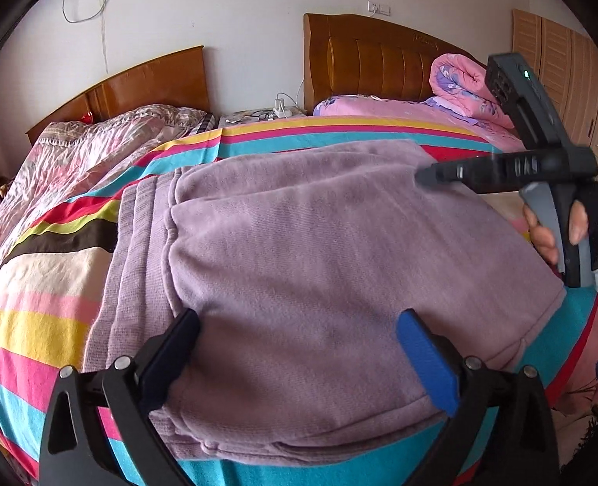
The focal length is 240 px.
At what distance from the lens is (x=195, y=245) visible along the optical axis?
120 millimetres

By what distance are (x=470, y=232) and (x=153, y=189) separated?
246 millimetres

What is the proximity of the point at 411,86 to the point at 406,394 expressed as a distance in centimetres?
184.0

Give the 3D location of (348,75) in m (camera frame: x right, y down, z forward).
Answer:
(0.307, -1.037, 1.197)

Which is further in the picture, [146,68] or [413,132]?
[146,68]

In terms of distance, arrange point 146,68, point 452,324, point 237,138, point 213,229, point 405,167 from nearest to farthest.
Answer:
point 452,324, point 213,229, point 405,167, point 237,138, point 146,68

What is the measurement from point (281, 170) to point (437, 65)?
1785 mm

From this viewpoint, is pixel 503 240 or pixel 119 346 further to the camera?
pixel 503 240

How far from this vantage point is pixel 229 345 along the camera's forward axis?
0.300 feet

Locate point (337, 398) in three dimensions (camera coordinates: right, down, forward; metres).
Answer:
(0.014, 0.059, 0.077)

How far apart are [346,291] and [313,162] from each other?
117 mm

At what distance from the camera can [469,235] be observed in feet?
0.458

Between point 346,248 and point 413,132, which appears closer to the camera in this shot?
point 346,248

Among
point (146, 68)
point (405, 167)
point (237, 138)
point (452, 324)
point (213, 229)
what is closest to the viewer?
point (452, 324)

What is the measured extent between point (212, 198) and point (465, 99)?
1643 mm

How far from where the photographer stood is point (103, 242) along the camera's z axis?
19.4 centimetres

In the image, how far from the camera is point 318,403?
0.246 ft

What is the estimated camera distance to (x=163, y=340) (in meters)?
0.075

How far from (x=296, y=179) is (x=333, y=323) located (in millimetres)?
110

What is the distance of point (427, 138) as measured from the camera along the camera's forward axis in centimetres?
40.9

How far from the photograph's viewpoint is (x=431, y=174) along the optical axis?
167mm

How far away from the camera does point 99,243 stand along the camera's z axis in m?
0.191

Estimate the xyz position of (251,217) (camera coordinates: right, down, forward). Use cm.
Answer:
(-2.6, -1.4, 13.1)
